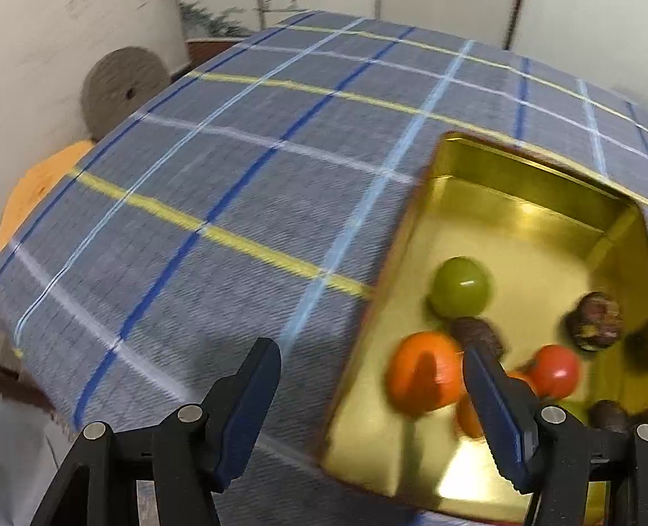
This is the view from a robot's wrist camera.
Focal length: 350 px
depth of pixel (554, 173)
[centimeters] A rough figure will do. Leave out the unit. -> 21
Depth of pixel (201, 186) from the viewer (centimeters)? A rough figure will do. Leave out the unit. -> 28
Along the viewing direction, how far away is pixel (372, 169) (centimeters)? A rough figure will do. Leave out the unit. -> 28
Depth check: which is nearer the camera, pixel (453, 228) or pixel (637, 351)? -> pixel (637, 351)
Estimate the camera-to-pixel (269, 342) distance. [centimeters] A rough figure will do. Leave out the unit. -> 11
